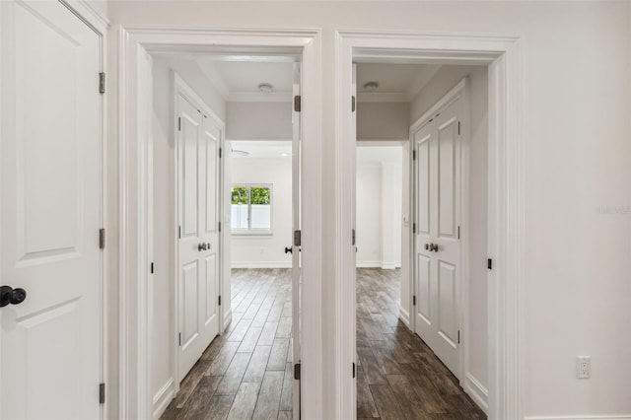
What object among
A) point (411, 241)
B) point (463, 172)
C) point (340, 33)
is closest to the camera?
point (340, 33)

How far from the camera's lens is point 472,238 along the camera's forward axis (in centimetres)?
218

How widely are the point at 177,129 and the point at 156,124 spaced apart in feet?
0.83

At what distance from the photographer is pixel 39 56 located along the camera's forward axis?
3.94 ft

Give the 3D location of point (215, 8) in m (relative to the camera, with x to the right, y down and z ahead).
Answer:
(-0.51, -1.02, 1.61)

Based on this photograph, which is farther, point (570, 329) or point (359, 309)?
point (359, 309)

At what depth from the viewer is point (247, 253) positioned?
293 inches

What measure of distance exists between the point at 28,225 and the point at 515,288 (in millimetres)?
2185

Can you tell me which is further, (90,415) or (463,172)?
(463,172)

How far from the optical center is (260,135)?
3570mm

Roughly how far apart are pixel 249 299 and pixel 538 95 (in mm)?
4141

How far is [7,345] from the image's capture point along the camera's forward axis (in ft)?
3.59

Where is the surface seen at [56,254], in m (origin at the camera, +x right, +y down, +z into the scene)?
(-1.04, 0.18, 1.28)

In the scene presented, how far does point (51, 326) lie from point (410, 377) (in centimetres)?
224

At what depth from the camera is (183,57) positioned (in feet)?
5.65

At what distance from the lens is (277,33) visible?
1.61 metres

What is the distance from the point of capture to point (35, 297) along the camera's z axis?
119 centimetres

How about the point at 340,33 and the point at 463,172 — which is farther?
the point at 463,172

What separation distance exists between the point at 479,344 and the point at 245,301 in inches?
128

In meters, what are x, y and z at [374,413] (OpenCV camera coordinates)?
(0.36, 1.26, 1.97)

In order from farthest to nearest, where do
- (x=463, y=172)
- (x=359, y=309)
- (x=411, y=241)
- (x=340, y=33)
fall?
(x=359, y=309)
(x=411, y=241)
(x=463, y=172)
(x=340, y=33)

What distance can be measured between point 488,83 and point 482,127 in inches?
13.0

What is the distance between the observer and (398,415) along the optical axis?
1947 millimetres
